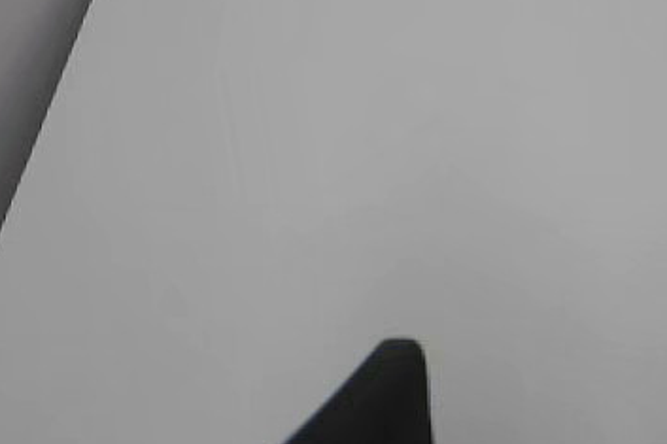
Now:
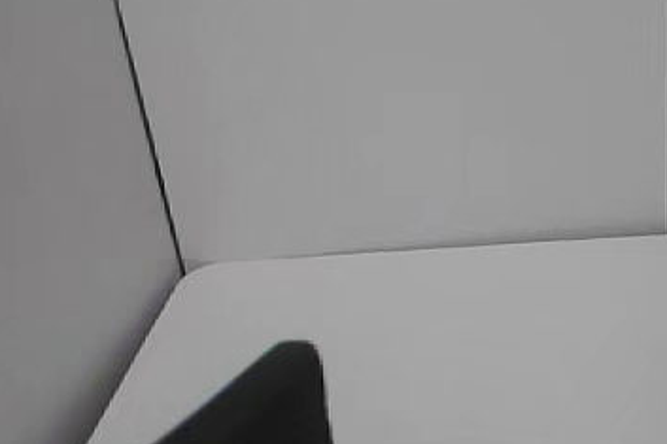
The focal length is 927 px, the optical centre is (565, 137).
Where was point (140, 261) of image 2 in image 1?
out of view
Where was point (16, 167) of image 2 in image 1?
out of view
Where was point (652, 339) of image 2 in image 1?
out of view
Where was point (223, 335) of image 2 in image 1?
out of view
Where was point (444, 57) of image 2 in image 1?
out of view
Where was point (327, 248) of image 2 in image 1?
out of view
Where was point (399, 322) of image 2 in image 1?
out of view
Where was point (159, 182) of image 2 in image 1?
out of view
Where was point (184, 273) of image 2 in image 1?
out of view
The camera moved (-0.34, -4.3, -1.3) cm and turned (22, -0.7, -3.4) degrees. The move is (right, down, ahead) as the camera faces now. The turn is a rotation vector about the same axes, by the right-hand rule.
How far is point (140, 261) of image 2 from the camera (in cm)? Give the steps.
Same point in image 1: out of view, so can't triangulate
Depth ≈ 68.7 cm
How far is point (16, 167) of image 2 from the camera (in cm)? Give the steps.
Same point in image 1: out of view, so can't triangulate
Depth ≈ 54.0 cm
